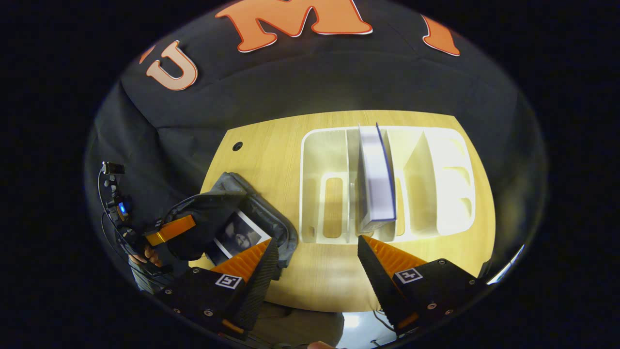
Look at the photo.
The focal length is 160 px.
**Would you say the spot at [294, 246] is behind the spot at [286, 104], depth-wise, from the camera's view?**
No.

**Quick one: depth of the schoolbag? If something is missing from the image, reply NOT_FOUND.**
38.5cm.

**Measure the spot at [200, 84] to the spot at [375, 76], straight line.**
59.0cm.

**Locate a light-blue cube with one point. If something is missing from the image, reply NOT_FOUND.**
NOT_FOUND

